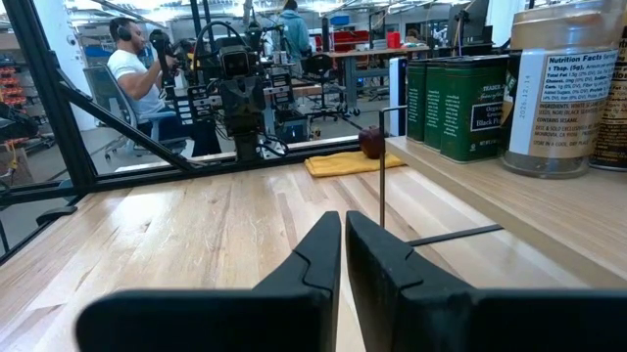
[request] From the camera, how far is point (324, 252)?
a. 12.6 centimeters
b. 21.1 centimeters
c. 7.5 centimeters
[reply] c
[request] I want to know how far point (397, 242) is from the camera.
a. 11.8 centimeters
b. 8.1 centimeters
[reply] b
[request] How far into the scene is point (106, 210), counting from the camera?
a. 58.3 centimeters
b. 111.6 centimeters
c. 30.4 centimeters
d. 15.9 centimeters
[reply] a
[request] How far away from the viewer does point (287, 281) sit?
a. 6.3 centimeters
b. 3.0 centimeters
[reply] a
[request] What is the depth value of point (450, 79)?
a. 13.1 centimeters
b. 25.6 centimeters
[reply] b
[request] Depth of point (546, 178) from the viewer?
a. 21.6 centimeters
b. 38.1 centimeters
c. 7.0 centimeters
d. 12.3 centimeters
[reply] a
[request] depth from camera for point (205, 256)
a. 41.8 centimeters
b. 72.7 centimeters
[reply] a
